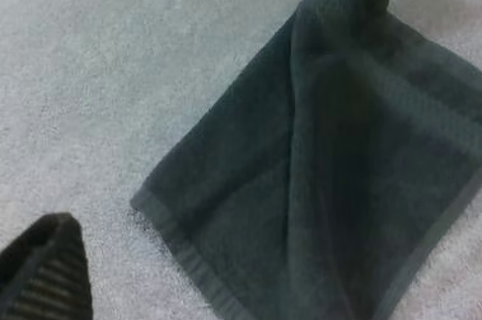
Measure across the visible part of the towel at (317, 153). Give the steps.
Real size ≈ 17.0 cm
Edges: (234, 83), (429, 248)
Size in pixels = √((429 - 234)² + (248 - 83)²) = 255 px
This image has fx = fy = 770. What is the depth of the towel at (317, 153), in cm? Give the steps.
Depth = focal length · real size / size in pixels = 770 · 17.0 / 255 = 51.3 cm
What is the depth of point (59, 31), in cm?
60.0
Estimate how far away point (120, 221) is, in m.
0.48
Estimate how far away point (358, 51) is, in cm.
55.5
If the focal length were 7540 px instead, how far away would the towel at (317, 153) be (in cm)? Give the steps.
Depth = focal length · real size / size in pixels = 7540 · 17.0 / 255 = 502.7 cm
